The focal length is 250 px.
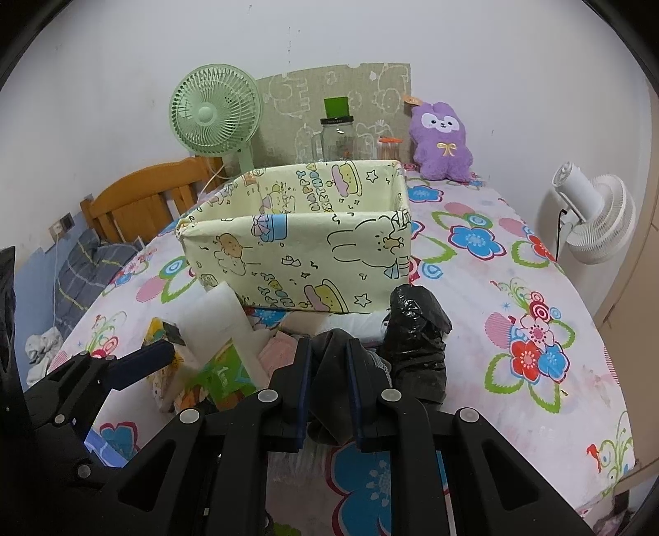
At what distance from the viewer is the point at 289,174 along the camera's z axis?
0.291m

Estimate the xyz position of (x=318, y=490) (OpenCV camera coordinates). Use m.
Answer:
(-0.006, 0.125, 0.115)

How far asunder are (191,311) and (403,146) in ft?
2.039

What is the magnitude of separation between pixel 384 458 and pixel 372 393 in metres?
0.087

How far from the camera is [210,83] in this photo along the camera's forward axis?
1.111ft

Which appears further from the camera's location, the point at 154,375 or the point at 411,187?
the point at 411,187

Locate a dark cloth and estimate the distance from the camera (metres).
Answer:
(330, 362), 0.116 metres

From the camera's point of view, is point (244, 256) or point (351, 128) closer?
point (244, 256)

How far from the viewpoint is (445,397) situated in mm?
150

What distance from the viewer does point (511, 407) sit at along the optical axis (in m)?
0.130

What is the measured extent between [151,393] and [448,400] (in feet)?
0.809

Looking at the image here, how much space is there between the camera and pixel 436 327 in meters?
0.158

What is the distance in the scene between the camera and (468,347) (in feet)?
0.583

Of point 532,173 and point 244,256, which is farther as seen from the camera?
point 532,173

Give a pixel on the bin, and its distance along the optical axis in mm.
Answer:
(296, 243), 178 mm

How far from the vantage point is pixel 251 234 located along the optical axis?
177 millimetres

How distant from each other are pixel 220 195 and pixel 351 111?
485mm

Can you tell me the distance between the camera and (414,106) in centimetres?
48.2

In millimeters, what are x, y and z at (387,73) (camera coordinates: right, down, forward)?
(147, -514, 455)
